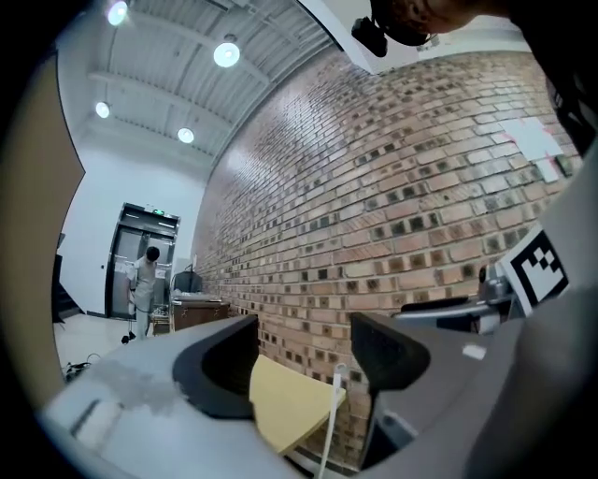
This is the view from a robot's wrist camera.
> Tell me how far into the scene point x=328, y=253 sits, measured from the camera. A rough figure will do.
24 in
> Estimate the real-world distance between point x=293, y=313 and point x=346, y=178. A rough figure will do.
28 in
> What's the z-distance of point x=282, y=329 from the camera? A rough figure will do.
27 in
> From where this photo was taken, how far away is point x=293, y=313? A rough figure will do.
26 in
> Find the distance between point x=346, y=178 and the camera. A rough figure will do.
24 in
